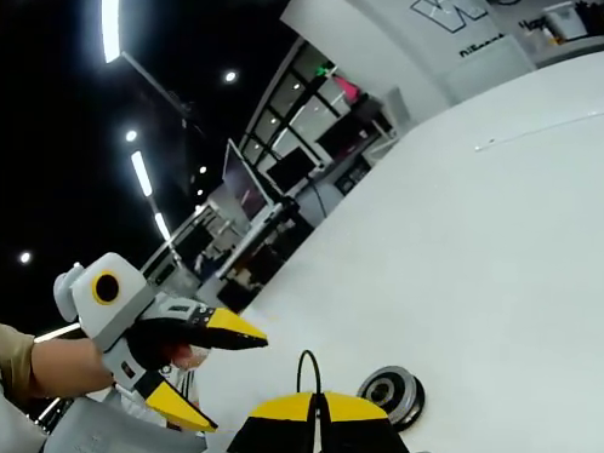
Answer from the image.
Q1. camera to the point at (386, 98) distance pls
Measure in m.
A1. 1.83m

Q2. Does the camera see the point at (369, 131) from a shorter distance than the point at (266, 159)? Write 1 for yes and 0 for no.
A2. 1

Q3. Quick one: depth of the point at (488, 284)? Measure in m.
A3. 0.15m

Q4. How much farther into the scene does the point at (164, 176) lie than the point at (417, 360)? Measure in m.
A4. 3.05m

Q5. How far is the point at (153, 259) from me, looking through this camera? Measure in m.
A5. 3.85m

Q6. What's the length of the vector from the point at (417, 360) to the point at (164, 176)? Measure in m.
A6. 3.74m

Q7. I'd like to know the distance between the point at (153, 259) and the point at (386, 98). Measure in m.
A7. 4.09m

